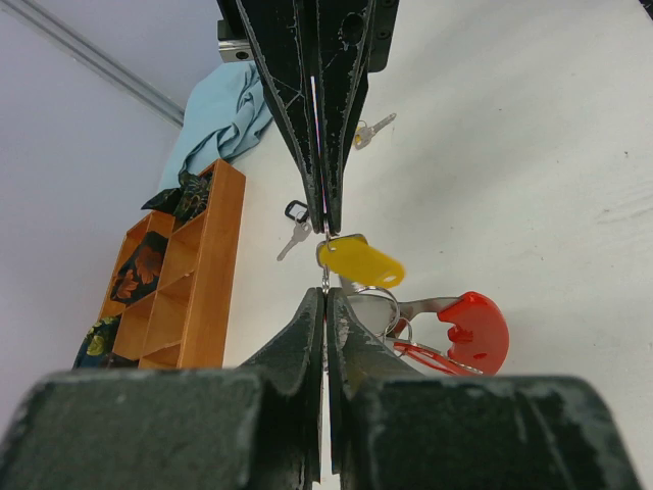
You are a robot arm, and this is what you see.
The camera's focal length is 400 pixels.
whats closer to the camera the point at (266, 246) or the point at (456, 224) The point at (456, 224).
Find the distance between the point at (508, 131) and the camera. (in centimetres) Approx. 30.7 cm.
If I'm looking through this camera, how far away is the point at (407, 23) (centimetres)? Approx. 46.7 cm.
Please report the distance between the lens and the point at (103, 113). (in centimetres) Approx. 72.3 cm.
